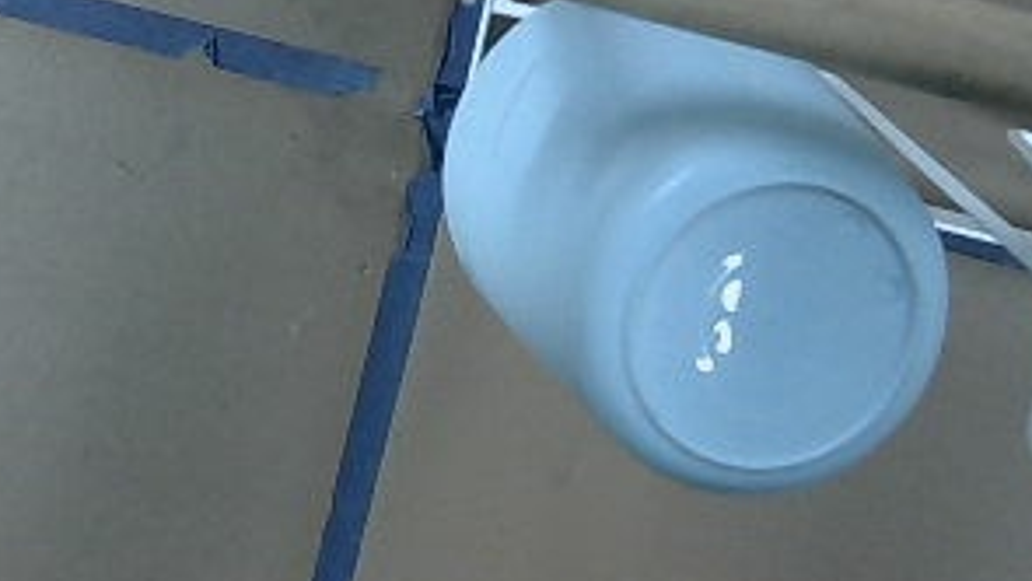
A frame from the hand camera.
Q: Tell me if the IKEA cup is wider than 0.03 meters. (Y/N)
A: Y
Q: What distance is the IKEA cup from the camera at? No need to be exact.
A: 0.23 meters
